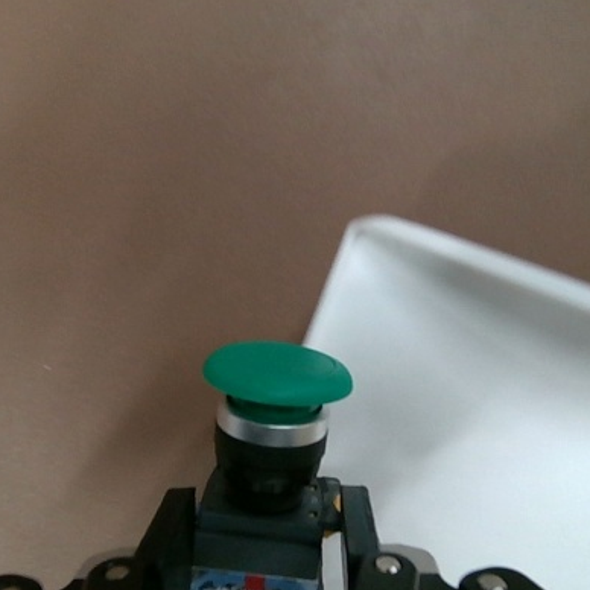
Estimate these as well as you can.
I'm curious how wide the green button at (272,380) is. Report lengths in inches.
1.5 in

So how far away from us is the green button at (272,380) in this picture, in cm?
14.6 cm

